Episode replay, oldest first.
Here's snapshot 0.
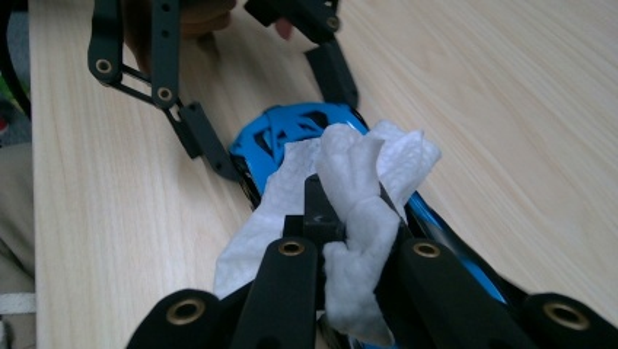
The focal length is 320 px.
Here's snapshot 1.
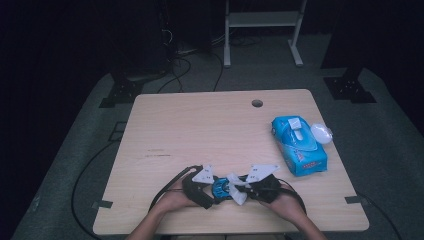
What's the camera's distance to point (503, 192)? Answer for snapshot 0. Approx. 6.6 in
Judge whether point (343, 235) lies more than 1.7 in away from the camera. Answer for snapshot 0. Yep
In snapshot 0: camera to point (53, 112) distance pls Approx. 7.0 in
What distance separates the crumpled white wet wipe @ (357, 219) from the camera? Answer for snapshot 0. Approx. 2.9 in
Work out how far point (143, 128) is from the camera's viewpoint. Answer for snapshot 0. Approx. 6.9 in
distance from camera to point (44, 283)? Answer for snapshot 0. Approx. 5.2 in
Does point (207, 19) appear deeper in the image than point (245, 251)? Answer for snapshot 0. Yep
